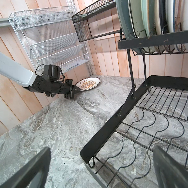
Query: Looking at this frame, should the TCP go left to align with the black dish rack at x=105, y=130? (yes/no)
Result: no
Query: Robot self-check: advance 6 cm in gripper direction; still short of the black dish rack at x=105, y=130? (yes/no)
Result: yes
